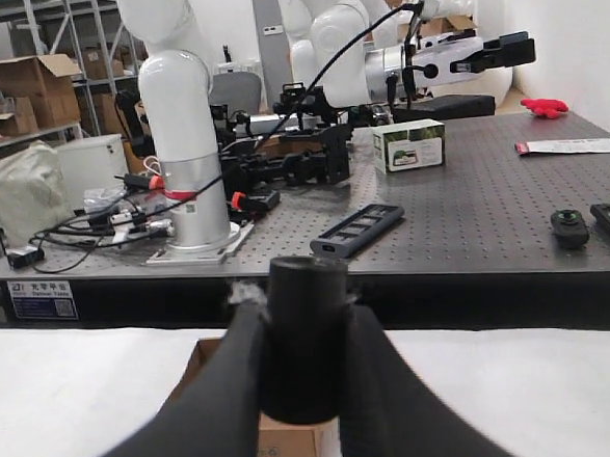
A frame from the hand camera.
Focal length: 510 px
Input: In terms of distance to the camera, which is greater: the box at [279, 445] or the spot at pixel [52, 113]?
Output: the spot at pixel [52, 113]
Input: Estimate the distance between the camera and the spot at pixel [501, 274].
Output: 64.7 centimetres
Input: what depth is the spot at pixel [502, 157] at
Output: 118.1 centimetres
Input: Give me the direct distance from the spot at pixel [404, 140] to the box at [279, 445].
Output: 83.3 centimetres
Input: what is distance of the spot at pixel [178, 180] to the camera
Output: 78.9 centimetres
